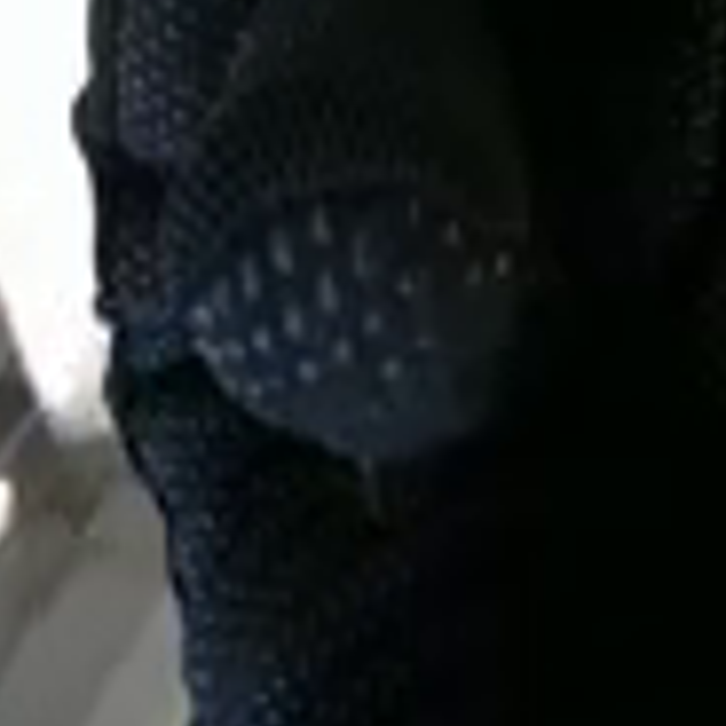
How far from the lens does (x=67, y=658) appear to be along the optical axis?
4103mm

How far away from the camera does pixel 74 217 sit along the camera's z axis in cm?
390.2

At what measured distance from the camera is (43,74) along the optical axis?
370.6cm

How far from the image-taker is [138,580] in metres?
4.137

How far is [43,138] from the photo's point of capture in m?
3.817
